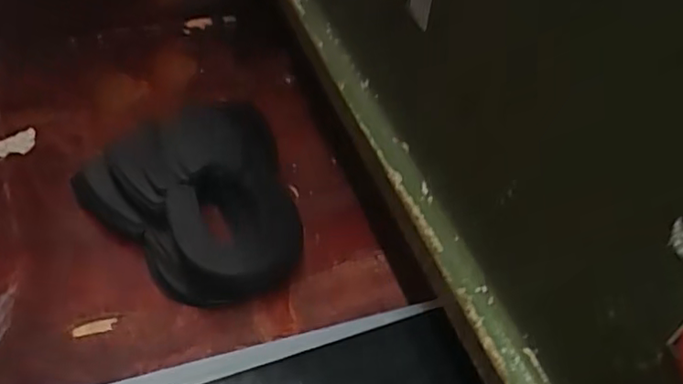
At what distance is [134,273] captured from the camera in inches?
18.60

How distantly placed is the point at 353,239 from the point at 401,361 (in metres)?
0.131

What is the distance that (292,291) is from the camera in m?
0.467

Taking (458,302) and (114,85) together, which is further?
(114,85)

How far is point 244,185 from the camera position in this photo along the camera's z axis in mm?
499

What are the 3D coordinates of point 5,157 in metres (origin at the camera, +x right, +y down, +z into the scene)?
(-0.294, -0.030, 0.548)

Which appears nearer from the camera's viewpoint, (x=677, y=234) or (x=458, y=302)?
(x=677, y=234)

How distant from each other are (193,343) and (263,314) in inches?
2.10

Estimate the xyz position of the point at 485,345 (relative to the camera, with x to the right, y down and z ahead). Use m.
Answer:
(0.080, 0.085, 0.348)

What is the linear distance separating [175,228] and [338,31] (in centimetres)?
21.5

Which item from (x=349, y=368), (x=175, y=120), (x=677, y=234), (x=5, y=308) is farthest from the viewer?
(x=175, y=120)

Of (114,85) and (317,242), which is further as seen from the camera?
(114,85)

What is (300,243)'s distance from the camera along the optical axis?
0.497m

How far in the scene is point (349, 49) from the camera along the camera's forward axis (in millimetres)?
520

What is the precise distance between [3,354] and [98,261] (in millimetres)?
92

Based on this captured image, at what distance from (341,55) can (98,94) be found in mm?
262

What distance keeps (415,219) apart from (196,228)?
0.167m

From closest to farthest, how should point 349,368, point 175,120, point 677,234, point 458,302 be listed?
point 677,234 → point 458,302 → point 349,368 → point 175,120

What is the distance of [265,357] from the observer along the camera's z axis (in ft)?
1.309

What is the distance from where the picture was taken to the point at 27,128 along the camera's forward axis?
569 mm

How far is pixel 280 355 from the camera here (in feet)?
1.320

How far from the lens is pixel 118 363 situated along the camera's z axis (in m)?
0.428

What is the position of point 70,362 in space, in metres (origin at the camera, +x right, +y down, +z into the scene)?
(-0.184, 0.116, 0.425)
